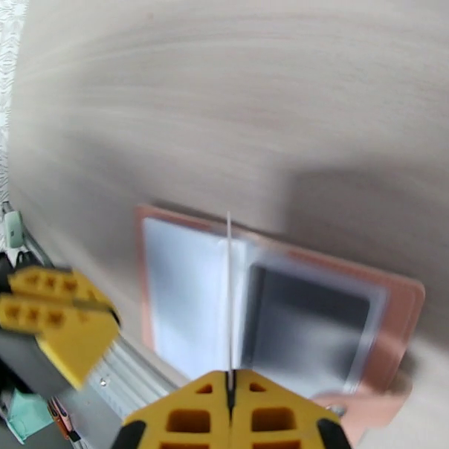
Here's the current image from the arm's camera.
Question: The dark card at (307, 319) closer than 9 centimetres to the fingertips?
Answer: Yes

